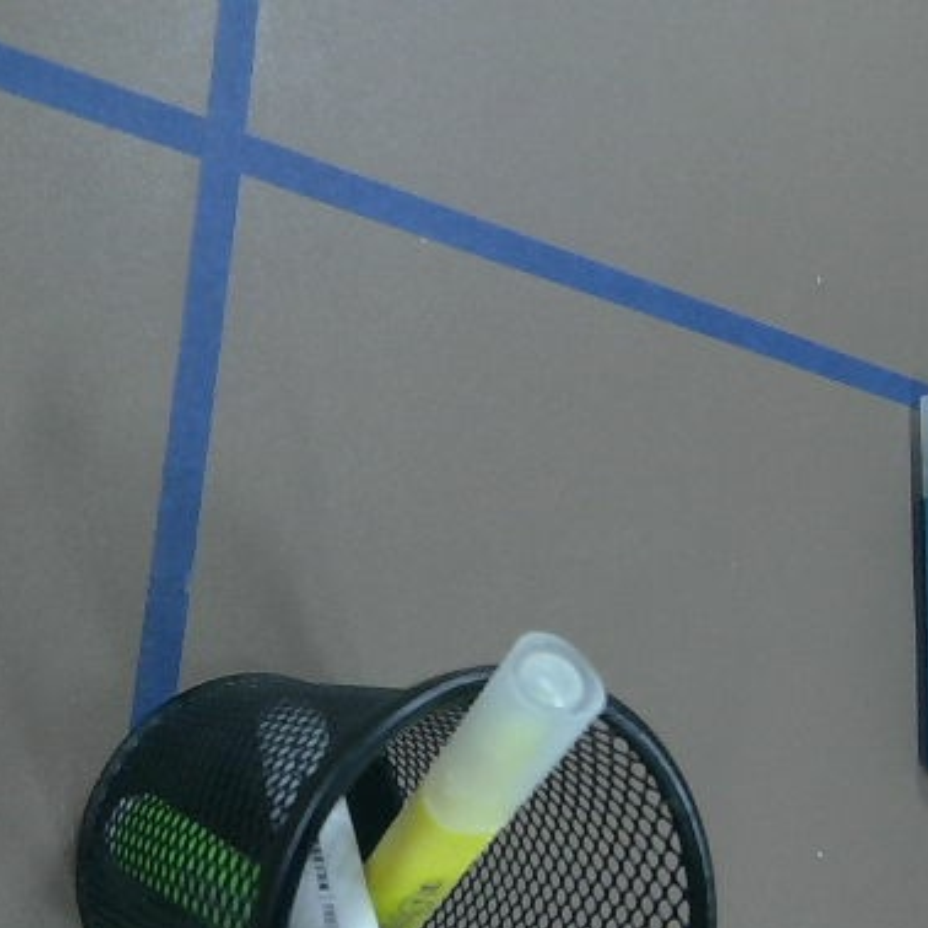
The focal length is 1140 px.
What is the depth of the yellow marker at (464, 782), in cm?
17.5
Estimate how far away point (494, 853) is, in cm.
25.4
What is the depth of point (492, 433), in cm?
30.2
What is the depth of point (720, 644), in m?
0.341
